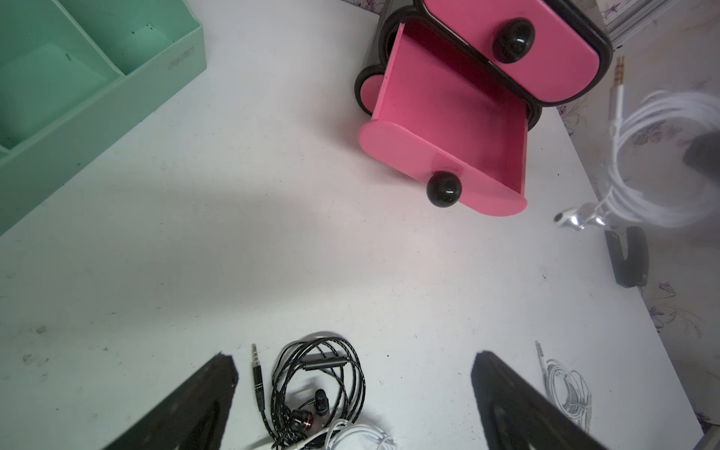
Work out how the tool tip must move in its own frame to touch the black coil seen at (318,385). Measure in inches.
left: 1.2 inches, down: 4.7 inches, forward: 2.7 inches
